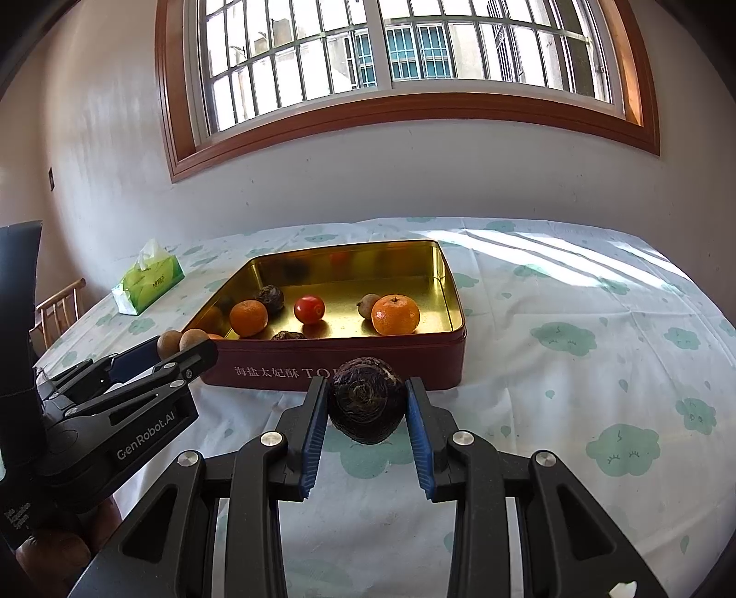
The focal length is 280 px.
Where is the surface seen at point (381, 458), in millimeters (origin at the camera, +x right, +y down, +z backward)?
(9, 88, -156)

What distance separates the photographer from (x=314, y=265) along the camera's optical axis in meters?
0.346

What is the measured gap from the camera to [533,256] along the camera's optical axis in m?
0.361

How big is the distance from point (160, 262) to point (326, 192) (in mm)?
446

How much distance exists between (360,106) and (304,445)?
2.291ft

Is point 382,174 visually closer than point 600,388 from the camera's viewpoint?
No

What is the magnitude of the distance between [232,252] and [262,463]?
58.0cm

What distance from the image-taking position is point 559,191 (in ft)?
1.718

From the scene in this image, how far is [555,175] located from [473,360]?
23.40 inches

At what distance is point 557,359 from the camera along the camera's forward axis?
0.642ft

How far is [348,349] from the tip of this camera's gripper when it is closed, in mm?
57

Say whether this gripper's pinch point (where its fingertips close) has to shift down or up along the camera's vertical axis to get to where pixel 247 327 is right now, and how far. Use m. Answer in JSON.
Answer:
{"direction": "up", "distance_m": 0.022}

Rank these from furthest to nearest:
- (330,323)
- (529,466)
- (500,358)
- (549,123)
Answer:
(549,123) → (330,323) → (500,358) → (529,466)

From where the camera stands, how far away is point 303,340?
0.604 feet

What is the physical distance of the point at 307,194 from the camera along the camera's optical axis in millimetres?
704

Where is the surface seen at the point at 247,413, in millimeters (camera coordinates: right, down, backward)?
(-92, 77, -195)

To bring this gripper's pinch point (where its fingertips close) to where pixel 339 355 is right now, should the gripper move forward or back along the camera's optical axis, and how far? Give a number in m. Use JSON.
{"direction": "forward", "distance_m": 0.057}

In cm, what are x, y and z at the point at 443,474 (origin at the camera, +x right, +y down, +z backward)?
(2.1, 4.4, -6.7)

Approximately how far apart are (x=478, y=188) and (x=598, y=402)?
573mm

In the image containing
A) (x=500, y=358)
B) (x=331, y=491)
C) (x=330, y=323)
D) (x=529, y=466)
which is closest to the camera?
(x=529, y=466)

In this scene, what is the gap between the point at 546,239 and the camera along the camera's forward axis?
40.7cm

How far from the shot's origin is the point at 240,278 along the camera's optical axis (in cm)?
31.7

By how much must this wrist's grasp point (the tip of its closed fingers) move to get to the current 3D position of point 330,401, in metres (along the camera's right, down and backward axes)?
(-0.016, 0.000, 0.017)

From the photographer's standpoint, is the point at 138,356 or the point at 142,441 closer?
the point at 142,441

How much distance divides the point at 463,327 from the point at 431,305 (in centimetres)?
11.6

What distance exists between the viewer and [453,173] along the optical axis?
0.584 metres

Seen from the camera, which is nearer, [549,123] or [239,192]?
[549,123]
